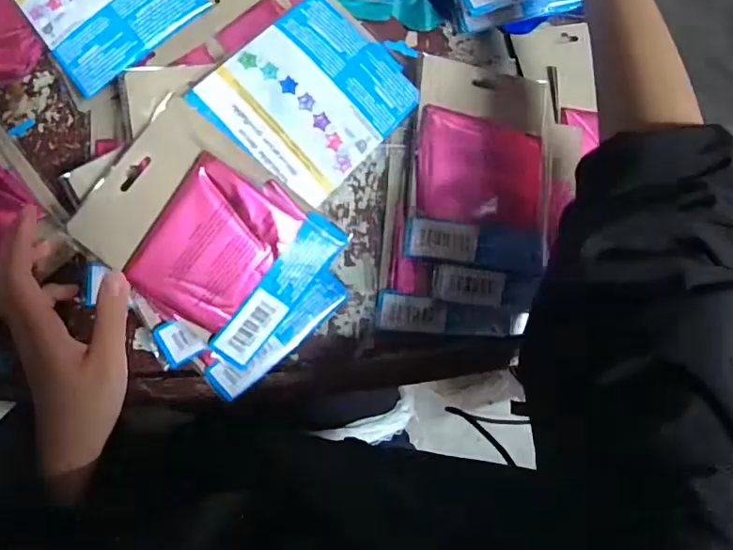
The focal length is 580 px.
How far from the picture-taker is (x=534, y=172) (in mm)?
441

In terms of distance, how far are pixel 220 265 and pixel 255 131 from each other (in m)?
0.092

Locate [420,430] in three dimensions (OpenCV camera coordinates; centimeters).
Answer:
(12.6, 32.3, 119.2)

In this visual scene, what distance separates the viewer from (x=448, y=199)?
1.380 feet

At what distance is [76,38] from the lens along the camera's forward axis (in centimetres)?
35.4

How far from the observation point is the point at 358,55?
1.329ft

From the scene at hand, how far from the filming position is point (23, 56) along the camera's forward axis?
362 millimetres

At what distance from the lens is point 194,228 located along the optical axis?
36.0 cm

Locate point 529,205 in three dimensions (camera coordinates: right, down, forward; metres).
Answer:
(0.129, -0.048, 0.437)

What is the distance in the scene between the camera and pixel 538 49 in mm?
462

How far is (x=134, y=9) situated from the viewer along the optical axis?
0.361 metres

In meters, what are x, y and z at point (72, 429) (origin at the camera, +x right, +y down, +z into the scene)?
(-0.165, 0.098, 0.305)

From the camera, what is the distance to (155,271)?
1.174 feet
